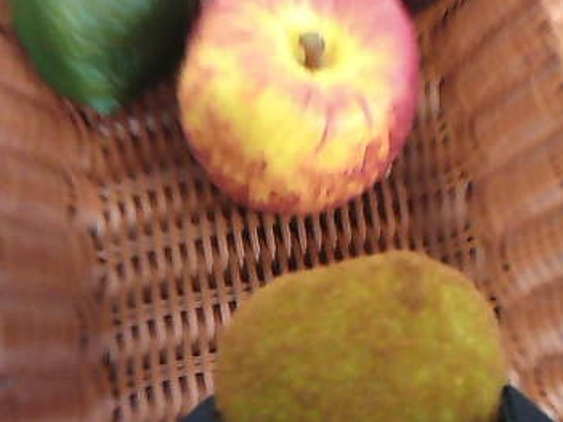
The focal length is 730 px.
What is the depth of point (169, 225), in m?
0.243
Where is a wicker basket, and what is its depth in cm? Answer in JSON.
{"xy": [77, 263], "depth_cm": 23.0}
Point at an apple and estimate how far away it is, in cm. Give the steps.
Pixel: (299, 76)
Opposite edges: (188, 55), (415, 108)
Size in the image = sqrt((415 - 188)^2 + (108 - 55)^2) = 233 px
Real size ≈ 6.2 cm
Depth = focal length * real size / size in the image = 730 * 6.2 / 233 = 19.4 cm
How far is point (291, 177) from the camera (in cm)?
19.9
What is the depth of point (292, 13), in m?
0.194
